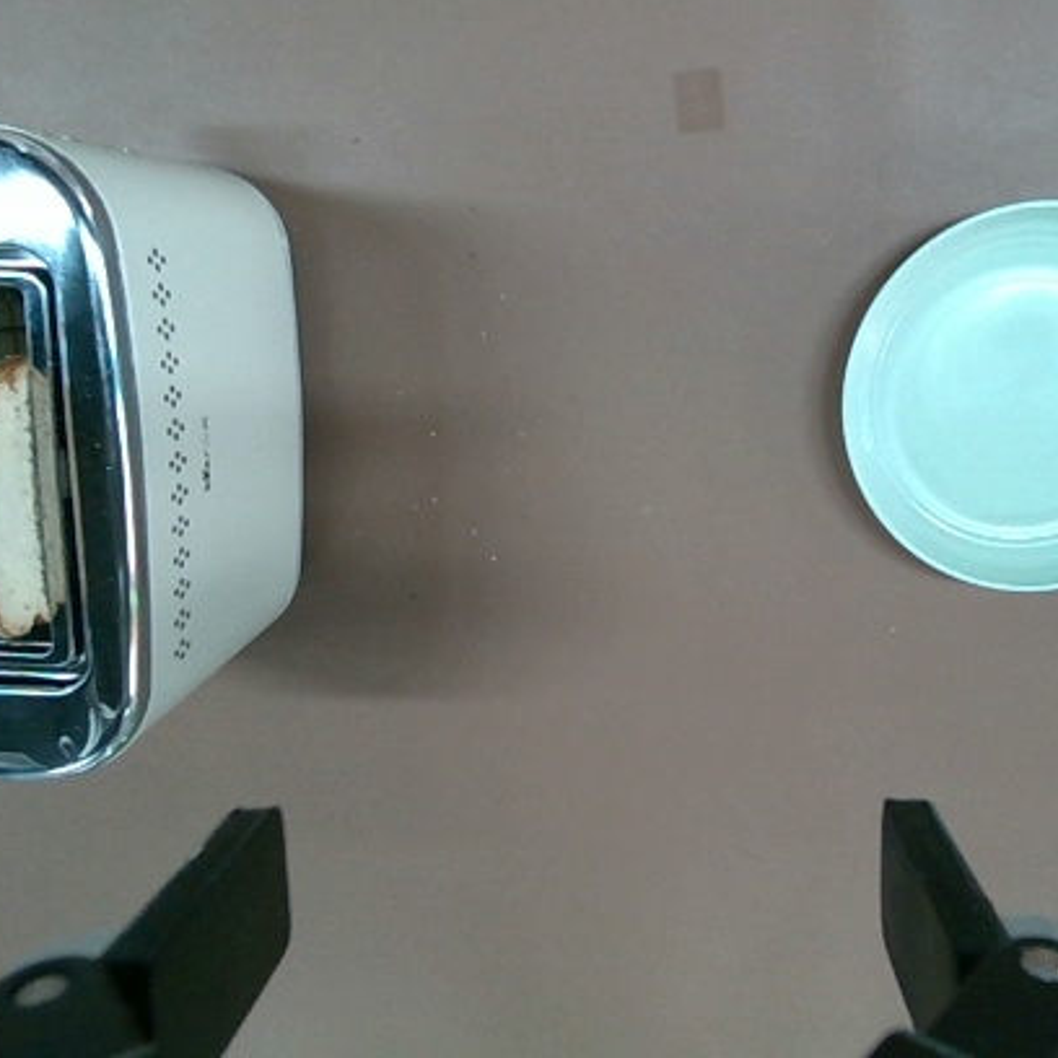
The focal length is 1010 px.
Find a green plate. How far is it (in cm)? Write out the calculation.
Pixel: (1041, 398)
Edge pixels: (1041, 200), (1041, 589)
Apparent size = 589 − 200 = 389 px
Real size ≈ 20.1 cm
Depth = focal length × real size ÷ apparent size = 1010 × 20.1 ÷ 389 = 52.2 cm
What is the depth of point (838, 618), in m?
0.55
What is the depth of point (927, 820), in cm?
13.9
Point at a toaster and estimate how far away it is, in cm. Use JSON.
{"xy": [180, 436], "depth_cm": 39.9}
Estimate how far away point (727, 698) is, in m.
0.56
